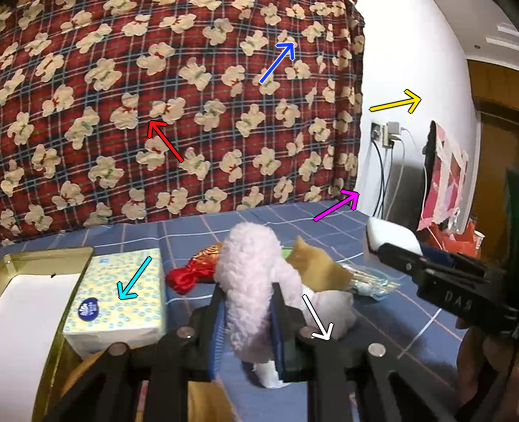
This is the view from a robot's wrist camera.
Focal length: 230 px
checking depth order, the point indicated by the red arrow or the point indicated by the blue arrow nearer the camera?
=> the point indicated by the red arrow
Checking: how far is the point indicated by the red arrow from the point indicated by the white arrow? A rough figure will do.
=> 47 cm
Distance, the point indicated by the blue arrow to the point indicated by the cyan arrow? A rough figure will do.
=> 67 cm
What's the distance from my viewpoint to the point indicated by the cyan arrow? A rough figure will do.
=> 16 cm
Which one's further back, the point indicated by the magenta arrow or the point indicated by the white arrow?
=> the point indicated by the magenta arrow
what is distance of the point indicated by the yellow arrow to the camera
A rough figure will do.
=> 83 cm
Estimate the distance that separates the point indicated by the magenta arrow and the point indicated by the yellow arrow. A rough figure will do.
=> 69 cm
